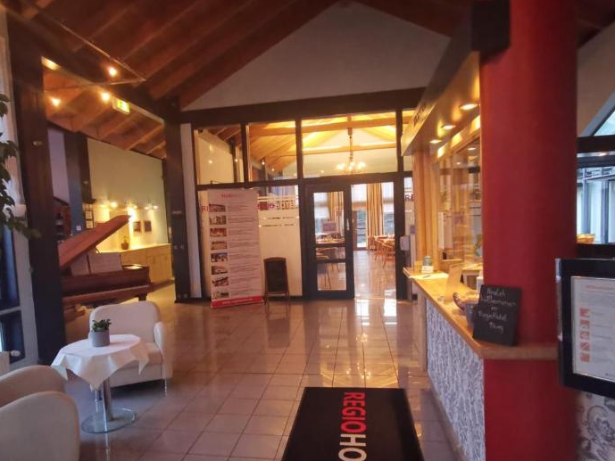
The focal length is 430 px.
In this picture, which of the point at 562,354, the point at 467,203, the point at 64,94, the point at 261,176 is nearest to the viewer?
the point at 562,354

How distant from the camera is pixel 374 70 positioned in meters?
8.15

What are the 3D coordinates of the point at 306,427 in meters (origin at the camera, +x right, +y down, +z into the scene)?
(-0.01, 1.51, 3.24)

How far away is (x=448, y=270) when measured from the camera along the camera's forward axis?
165 inches

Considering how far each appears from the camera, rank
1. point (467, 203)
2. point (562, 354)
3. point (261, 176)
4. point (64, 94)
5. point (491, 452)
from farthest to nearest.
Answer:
point (261, 176) > point (64, 94) > point (467, 203) > point (491, 452) > point (562, 354)

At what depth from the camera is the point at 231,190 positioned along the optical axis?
8.08 m

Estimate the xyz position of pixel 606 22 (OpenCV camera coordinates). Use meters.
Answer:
(3.63, -2.52, 5.71)

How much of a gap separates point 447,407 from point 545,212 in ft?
6.56

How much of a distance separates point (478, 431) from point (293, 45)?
771cm

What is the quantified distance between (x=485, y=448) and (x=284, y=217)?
6800 mm

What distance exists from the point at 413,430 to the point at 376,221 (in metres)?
12.3

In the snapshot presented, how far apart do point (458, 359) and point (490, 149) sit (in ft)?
5.05

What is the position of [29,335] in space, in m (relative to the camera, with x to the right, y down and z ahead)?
(-3.06, 1.16, 4.53)

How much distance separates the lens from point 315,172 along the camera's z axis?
31.3ft

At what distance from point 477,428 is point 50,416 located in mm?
2451

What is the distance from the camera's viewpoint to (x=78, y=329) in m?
6.72

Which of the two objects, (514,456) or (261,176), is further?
(261,176)

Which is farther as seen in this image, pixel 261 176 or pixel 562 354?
pixel 261 176

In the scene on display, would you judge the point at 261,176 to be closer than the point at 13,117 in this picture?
No

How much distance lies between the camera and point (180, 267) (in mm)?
8560

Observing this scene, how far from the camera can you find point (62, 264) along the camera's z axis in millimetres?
6215

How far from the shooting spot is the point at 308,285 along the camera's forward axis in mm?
8528

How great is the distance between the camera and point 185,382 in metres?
4.27
